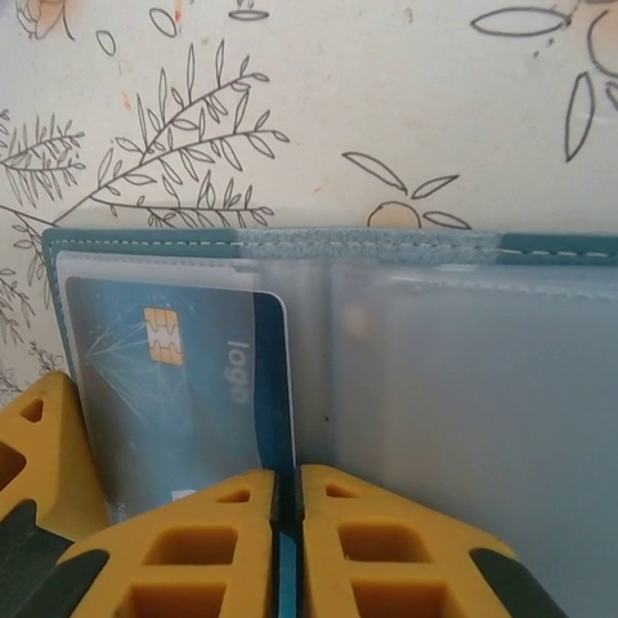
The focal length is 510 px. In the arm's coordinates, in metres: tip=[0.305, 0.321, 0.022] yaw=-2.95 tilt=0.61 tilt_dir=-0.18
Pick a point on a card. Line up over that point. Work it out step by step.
Card: at (193, 386)
Going straight down, the gripper lands at: (305, 476)
Error right in the picture ≈ -0.021 m
Error up in the picture ≈ 0.017 m
Picture right, in the arm's axes = (cos(yaw), sin(yaw)) = (cos(-2.95), sin(-2.95)) = (-0.982, -0.190)
Picture up, in the arm's axes = (-sin(yaw), cos(yaw)) = (0.190, -0.982)
Move = error right × picture right + error up × picture up = -0.021 × (-0.982, -0.190) + 0.017 × (0.190, -0.982) = (0.024, -0.013) m
New position = tip + move = (0.305, 0.321) + (0.024, -0.013) = (0.329, 0.308) m
Distance to move = √(0.024² + (-0.013)²) = 0.027 m
Lined up already (within 0.02 m)? 0.027 ≥ 0.02, so no
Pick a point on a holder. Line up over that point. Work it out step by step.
Holder: at (489, 412)
Going straight down, the gripper lands at: (305, 476)
Error right in the picture ≈ 0.032 m
Error up in the picture ≈ 0.022 m
Picture right, in the arm's axes = (cos(yaw), sin(yaw)) = (cos(-2.95), sin(-2.95)) = (-0.982, -0.190)
Picture up, in the arm's axes = (-sin(yaw), cos(yaw)) = (0.190, -0.982)
Move = error right × picture right + error up × picture up = 0.032 × (-0.982, -0.190) + 0.022 × (0.190, -0.982) = (-0.027, -0.028) m
New position = tip + move = (0.305, 0.321) + (-0.027, -0.028) = (0.278, 0.293) m
Distance to move = √((-0.027)² + (-0.028)²) = 0.039 m
Lined up already (within 0.02 m)? 0.039 ≥ 0.02, so no
